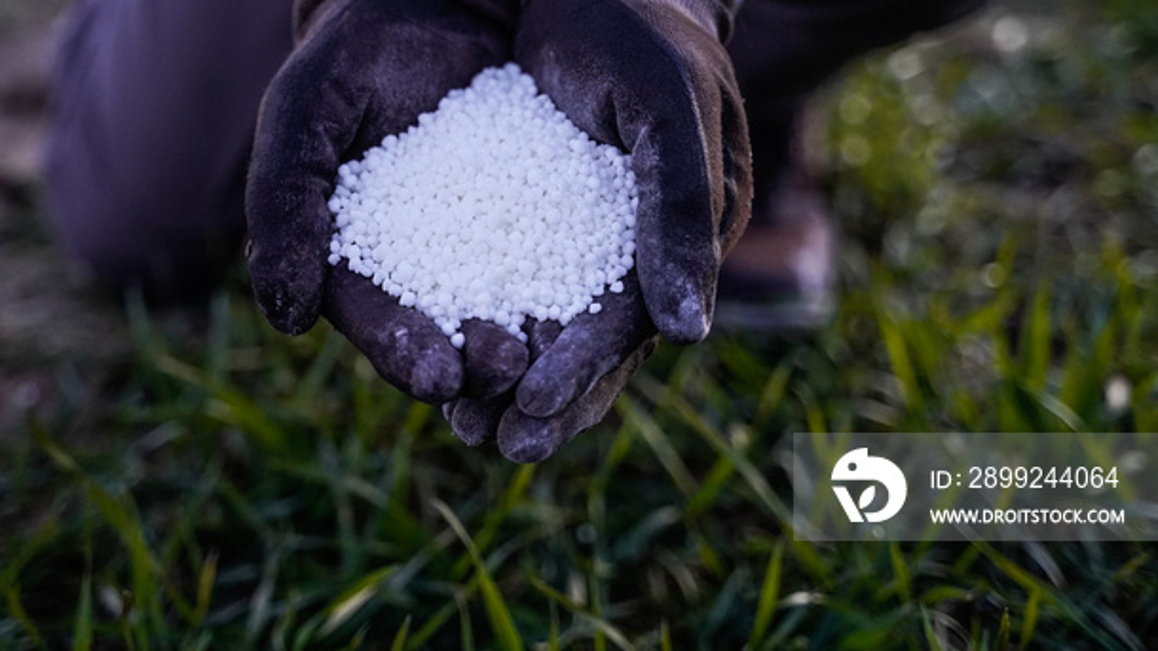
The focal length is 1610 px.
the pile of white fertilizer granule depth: 606 mm.
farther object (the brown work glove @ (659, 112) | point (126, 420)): Point (126, 420).
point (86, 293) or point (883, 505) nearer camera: Point (883, 505).
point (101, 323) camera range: 892 mm.
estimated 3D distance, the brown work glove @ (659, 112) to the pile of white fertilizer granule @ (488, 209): 77 mm.
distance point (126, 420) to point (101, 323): 122 mm.
